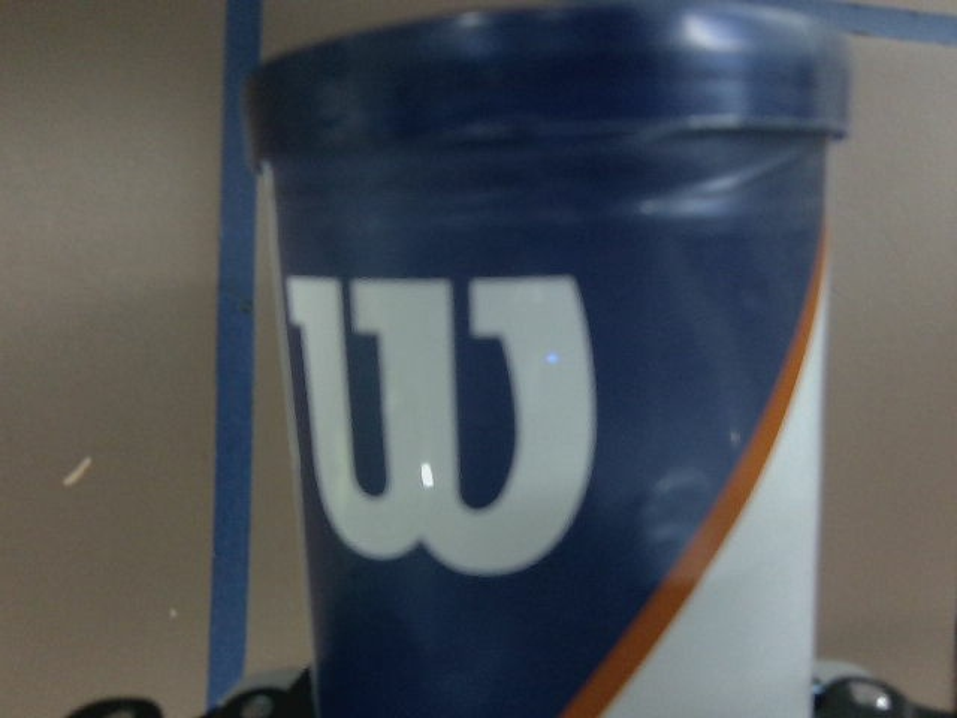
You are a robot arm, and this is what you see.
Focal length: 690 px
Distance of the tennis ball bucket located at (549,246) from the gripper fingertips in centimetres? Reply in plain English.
The separation between the fingertips and the tennis ball bucket measures 9.9 centimeters.

